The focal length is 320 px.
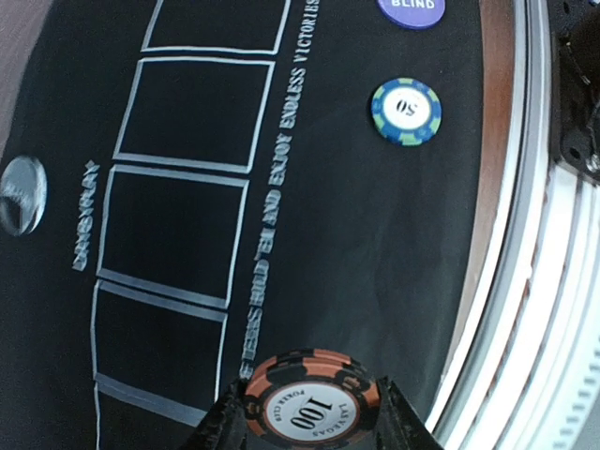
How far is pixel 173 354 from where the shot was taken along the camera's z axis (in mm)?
171

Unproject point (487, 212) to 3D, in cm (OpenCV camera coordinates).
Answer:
(10.6, -1.3, 16.7)

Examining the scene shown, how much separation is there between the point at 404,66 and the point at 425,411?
0.205m

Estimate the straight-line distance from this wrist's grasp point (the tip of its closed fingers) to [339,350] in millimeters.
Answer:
75

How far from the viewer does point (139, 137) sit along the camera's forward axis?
17.6 cm

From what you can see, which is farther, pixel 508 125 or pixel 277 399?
pixel 508 125

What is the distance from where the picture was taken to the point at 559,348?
16.0 centimetres

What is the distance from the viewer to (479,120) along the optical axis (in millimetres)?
163

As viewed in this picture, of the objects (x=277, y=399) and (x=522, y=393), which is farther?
(x=522, y=393)

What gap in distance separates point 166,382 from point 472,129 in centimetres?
24.4

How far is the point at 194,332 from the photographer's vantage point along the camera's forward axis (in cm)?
17.1

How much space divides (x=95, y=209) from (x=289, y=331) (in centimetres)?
14.9

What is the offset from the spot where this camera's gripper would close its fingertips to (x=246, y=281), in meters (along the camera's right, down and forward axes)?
(-0.036, -0.026, 0.077)

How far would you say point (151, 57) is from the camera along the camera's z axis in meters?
0.175

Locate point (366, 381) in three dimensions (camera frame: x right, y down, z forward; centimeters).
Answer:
(1.5, 4.0, 7.9)

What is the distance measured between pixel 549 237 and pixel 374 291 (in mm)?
124

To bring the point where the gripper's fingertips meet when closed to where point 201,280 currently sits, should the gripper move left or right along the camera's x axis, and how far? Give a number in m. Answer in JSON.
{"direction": "left", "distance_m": 0.063}

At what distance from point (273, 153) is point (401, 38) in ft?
0.363

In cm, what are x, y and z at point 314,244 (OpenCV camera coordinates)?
(0.3, 0.6, 16.9)

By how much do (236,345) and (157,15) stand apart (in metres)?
0.232

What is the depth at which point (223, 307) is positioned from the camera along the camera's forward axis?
171 millimetres

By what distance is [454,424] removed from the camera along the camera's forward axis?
0.539 ft

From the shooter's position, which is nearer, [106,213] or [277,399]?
[277,399]

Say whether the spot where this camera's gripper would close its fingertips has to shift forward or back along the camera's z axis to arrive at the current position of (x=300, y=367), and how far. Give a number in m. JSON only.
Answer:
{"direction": "back", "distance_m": 0.017}

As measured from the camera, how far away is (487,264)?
0.166 metres
